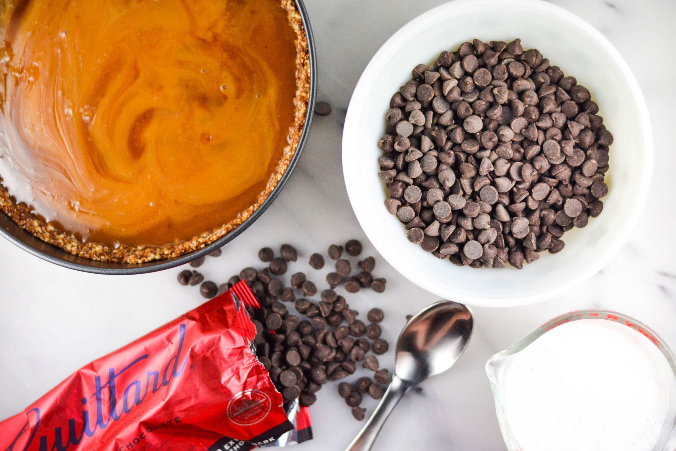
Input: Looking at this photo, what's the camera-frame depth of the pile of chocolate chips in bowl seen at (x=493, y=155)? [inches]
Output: 13.7 in
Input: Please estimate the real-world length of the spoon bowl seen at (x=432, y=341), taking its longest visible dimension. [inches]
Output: 2.3 in
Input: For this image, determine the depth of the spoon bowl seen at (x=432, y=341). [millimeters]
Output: 393 mm
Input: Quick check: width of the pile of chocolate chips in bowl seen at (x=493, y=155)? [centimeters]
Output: 12.2 cm
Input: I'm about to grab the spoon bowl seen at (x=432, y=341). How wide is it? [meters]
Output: 0.037 m
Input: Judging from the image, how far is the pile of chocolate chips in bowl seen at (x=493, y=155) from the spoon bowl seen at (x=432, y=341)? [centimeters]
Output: 12.0 cm
